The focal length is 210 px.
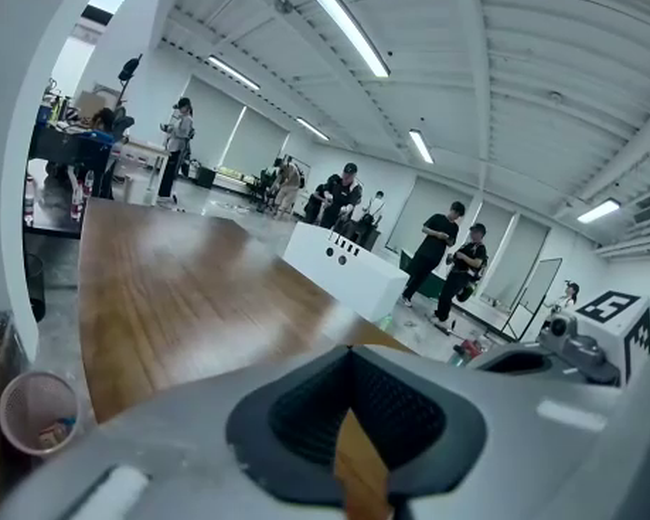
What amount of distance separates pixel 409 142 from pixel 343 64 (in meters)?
2.184

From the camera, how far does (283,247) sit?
3.428m

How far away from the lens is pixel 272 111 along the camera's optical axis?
459.4 cm

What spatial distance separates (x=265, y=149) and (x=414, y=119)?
3817mm

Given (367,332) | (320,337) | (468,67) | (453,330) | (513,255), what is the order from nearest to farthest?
(320,337) < (367,332) < (468,67) < (453,330) < (513,255)

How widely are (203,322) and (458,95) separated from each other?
3.240m

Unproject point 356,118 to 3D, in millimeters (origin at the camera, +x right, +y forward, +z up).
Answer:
(623, 3884, 2973)

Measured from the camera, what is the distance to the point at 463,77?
62.30 inches

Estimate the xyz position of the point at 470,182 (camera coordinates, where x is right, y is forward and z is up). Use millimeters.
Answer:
(3043, 3698, 1586)

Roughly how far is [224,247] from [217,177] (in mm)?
5490

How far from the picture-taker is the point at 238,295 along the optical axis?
47.4 centimetres

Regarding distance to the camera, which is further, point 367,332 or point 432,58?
point 432,58

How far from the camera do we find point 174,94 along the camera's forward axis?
138.18 inches

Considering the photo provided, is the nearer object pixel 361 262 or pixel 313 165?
pixel 361 262

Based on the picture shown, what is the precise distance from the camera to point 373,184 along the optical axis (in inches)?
187.09

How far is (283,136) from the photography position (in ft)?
16.570

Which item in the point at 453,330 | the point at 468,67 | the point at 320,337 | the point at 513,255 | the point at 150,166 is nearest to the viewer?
the point at 320,337

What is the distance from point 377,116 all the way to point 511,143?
7.312ft

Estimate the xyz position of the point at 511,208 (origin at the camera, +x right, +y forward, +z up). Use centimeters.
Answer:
(380.6, 337.1, 96.3)

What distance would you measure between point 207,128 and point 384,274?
5.493 meters

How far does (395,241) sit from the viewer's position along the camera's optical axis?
475.7cm

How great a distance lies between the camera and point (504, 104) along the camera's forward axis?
156.0 cm

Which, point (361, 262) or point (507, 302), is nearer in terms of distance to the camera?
point (361, 262)
